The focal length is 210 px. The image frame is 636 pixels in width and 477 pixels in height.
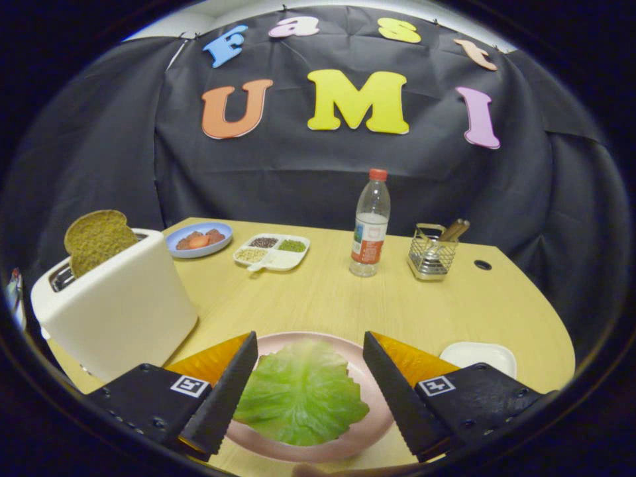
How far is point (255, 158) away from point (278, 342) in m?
0.702

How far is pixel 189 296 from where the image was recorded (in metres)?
0.327

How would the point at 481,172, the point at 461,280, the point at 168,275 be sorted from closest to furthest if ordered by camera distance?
1. the point at 168,275
2. the point at 461,280
3. the point at 481,172

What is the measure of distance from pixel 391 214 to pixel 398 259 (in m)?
0.287

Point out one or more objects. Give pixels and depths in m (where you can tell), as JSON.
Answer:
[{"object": "brown bread slice", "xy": [95, 240]}, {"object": "crinkled green lettuce leaf", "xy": [300, 393]}, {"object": "cream toaster", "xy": [116, 311]}, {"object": "wooden table", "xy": [325, 298], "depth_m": 0.358}, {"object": "round pink plate", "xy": [361, 434]}]

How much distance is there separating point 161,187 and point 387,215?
0.950 m

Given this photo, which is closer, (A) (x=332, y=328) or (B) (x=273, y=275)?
(A) (x=332, y=328)

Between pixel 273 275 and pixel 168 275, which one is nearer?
pixel 168 275

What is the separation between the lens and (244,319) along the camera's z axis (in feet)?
0.969

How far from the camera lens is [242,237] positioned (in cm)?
57.6

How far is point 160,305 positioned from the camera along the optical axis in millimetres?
192

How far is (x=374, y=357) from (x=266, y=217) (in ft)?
2.416

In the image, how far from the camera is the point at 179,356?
20.3 cm

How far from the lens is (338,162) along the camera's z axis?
2.244ft

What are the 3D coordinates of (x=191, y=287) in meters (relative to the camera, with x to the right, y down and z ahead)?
(-0.246, 0.109, 0.352)

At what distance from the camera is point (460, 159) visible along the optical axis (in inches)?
23.22

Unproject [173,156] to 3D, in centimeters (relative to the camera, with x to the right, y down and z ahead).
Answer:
(-63.3, -42.1, 70.8)

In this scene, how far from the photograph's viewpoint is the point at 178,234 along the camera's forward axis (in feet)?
1.774
